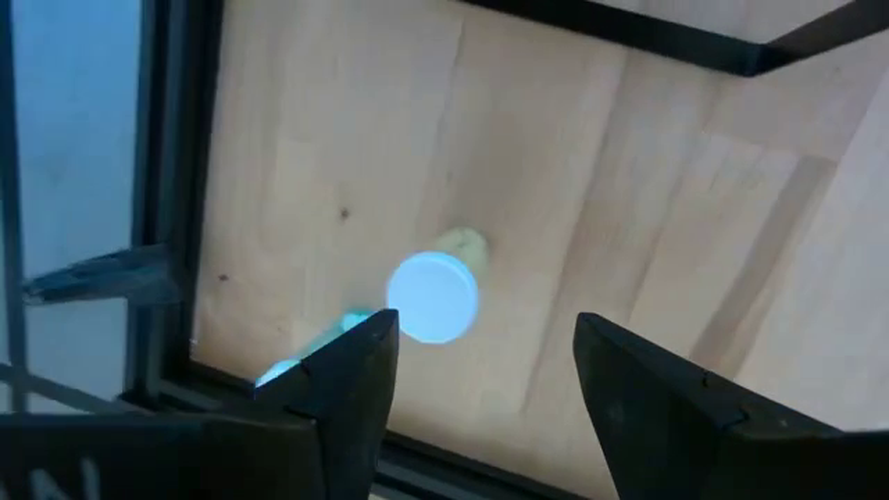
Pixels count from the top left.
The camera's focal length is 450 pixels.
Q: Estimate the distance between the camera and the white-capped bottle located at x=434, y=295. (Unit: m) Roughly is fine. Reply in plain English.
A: I'd estimate 0.12 meters.
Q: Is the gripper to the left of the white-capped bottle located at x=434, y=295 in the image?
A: no
